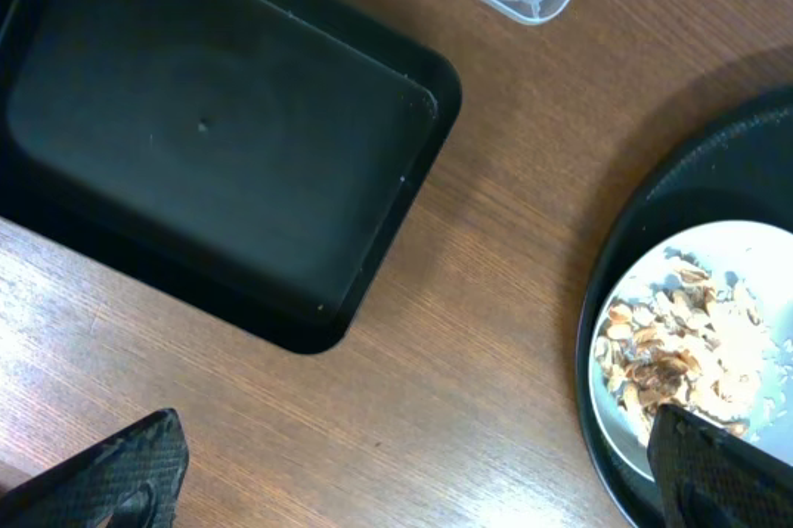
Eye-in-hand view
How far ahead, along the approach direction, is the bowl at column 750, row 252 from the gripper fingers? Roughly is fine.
22 cm
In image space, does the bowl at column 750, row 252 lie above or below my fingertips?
Above
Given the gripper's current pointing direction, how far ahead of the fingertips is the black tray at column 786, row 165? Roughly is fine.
25 cm
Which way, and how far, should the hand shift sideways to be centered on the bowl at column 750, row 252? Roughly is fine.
Right by 22 cm
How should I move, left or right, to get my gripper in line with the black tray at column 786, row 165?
Right
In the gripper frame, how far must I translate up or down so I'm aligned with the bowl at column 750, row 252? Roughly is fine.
Down by 6 cm
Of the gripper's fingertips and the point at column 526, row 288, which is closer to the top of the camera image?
The point at column 526, row 288
